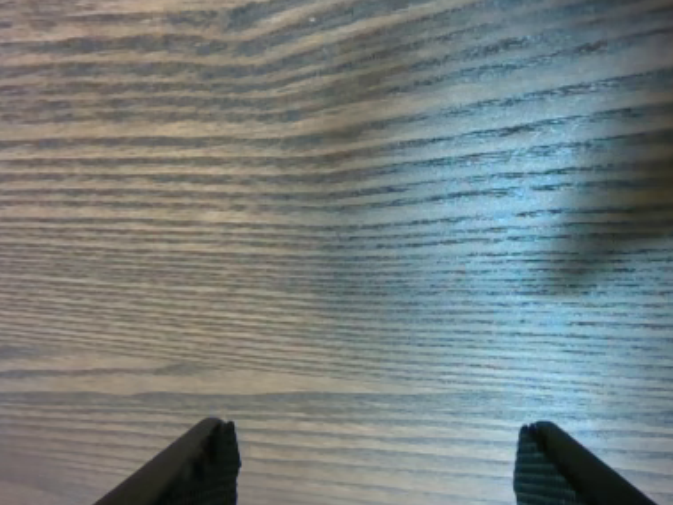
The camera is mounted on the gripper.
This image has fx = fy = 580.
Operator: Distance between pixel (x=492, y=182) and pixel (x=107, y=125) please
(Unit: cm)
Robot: It comes to 7.5cm.
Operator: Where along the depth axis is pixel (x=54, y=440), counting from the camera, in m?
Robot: I'd say 0.246m.
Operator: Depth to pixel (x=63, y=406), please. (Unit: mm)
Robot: It's about 220mm away.
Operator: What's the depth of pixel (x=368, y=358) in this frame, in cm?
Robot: 13.6cm from the camera.
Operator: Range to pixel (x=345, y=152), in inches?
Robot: Around 3.9in.
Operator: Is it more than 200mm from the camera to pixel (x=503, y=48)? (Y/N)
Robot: N
